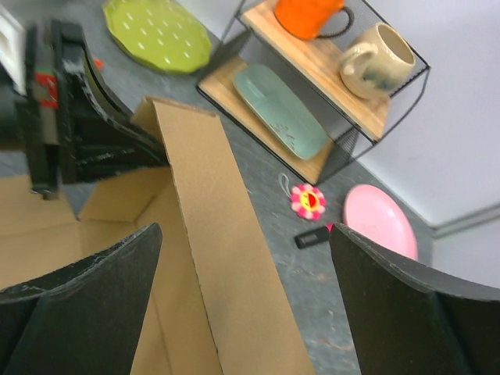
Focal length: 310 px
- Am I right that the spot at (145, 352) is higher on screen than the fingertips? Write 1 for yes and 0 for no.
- 0.
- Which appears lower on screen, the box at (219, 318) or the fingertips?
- In the photo, the box at (219, 318) appears lower than the fingertips.
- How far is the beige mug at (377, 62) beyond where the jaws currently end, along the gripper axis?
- The fingertips would come level with the beige mug at (377, 62) after a forward move of 0.336 meters.
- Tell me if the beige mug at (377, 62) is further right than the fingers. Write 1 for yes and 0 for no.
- 1
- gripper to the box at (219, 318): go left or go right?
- With the gripper as reference, the box at (219, 318) sits to the left.
